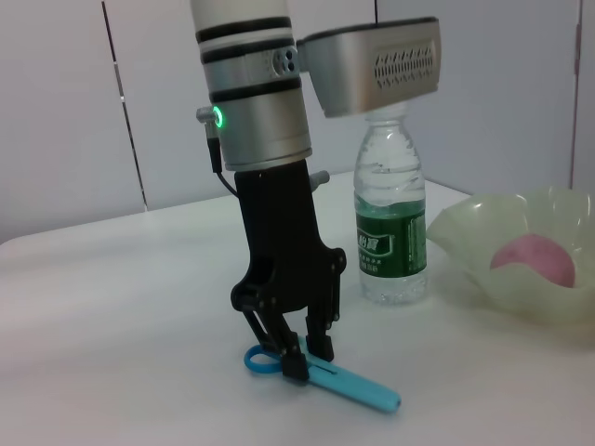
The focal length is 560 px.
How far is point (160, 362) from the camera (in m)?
0.436
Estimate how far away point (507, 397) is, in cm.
35.8
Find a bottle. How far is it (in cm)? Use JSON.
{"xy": [389, 185], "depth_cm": 44.8}
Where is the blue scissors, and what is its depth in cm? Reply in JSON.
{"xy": [329, 376], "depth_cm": 38.2}
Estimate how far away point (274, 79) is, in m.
0.315
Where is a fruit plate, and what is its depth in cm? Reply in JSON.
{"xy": [476, 227], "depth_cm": 54.0}
